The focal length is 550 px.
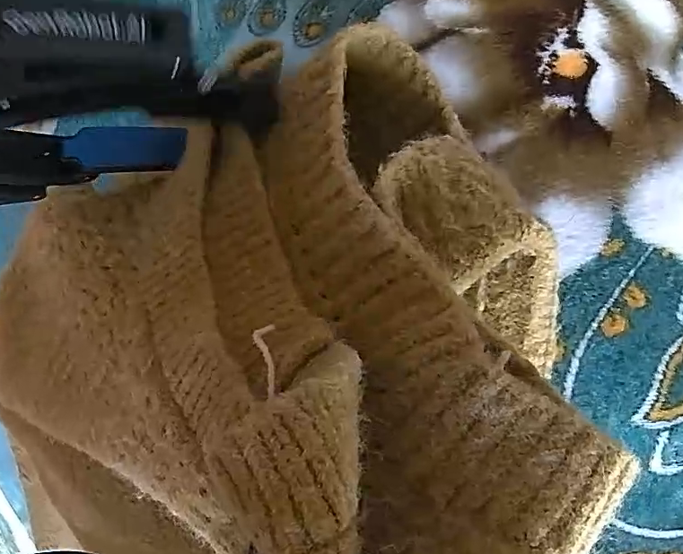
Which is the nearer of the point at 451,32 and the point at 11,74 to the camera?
the point at 11,74

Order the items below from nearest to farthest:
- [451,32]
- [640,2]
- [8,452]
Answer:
1. [640,2]
2. [451,32]
3. [8,452]

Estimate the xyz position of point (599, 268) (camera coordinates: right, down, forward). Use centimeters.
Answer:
(8.4, -0.6, 16.6)

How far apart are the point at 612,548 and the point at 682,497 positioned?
34 millimetres

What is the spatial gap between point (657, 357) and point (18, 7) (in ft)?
0.628

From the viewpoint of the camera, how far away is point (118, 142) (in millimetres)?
171

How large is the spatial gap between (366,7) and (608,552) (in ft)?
0.747

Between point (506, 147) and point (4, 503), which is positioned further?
point (4, 503)

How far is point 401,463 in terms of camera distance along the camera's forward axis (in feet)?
0.371

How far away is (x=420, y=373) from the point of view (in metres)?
0.116

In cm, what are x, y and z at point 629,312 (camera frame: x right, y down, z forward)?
(9.3, 0.7, 16.2)

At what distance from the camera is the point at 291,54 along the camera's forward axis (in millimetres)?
227

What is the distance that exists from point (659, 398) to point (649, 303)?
3.1cm

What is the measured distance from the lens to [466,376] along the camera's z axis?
0.368ft

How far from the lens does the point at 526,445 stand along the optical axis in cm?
10.8

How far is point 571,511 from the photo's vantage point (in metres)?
0.101

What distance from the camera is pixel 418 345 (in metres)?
0.118

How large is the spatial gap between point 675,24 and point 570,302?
10.4 centimetres

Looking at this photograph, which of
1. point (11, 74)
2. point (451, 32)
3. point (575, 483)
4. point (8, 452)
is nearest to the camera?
point (11, 74)

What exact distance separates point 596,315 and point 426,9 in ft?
0.411

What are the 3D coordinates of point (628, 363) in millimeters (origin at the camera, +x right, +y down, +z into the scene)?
(95, 24, 163)

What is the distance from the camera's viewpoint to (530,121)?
0.175 metres
